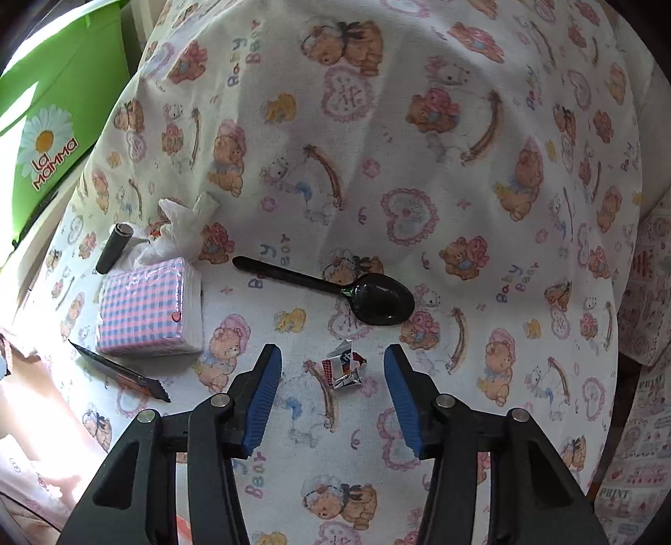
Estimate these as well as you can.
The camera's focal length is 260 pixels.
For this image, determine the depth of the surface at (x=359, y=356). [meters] 0.135 meters
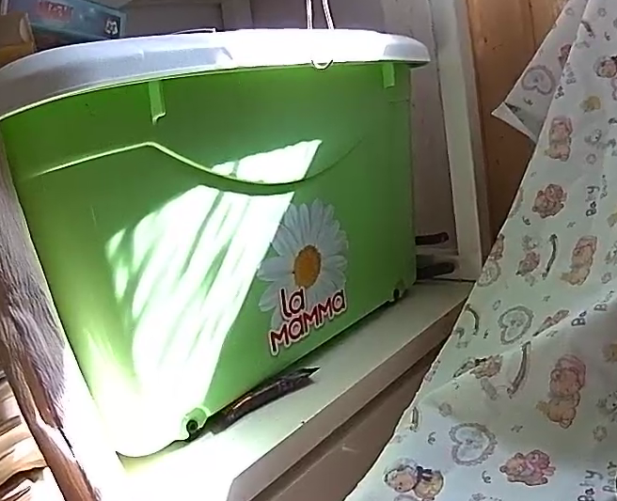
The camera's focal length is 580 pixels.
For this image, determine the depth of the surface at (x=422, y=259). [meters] 0.672 meters
